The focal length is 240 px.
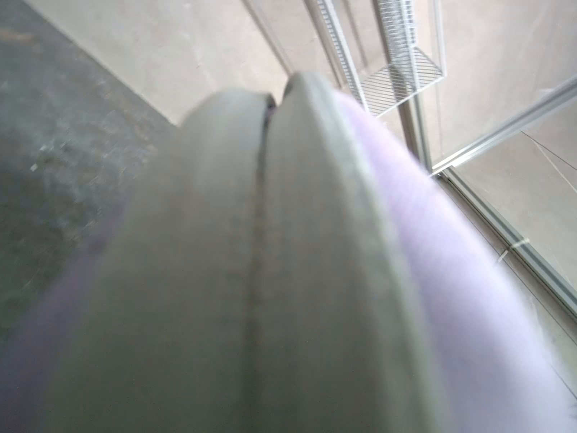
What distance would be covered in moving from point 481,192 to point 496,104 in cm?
22.6

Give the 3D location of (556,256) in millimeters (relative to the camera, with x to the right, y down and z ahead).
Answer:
(617, 86, 573)

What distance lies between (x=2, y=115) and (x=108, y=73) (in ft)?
0.592

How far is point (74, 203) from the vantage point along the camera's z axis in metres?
0.217

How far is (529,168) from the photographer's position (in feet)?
2.177

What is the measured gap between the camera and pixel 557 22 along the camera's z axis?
51.8 cm

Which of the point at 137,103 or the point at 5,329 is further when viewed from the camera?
the point at 137,103

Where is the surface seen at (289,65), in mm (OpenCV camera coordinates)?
(2, -260, 435)

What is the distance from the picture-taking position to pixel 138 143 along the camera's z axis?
32.4 centimetres

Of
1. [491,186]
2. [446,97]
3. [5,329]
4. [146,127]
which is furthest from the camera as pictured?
[491,186]

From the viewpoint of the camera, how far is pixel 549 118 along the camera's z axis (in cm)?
68.4

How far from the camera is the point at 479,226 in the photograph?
0.671 metres

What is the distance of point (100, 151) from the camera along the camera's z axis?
0.869 ft

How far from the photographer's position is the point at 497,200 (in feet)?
2.213

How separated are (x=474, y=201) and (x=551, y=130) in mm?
277

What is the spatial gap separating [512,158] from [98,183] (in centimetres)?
95.3

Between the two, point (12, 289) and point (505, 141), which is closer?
point (12, 289)

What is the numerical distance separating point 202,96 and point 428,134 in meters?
0.594

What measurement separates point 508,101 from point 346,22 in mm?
558

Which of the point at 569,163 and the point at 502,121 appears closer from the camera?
the point at 569,163

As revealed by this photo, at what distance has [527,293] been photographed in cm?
57.8

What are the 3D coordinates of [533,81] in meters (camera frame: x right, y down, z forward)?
(0.640, -0.330, 0.629)

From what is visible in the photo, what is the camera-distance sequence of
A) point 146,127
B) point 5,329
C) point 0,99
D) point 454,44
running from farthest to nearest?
point 454,44, point 146,127, point 0,99, point 5,329
